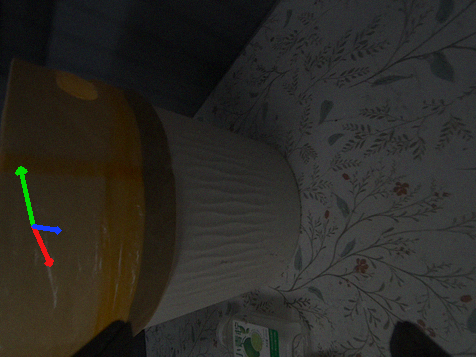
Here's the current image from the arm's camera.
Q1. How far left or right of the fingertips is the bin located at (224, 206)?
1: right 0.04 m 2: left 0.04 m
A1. 2

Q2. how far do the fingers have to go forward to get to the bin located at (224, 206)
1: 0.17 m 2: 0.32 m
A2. 1

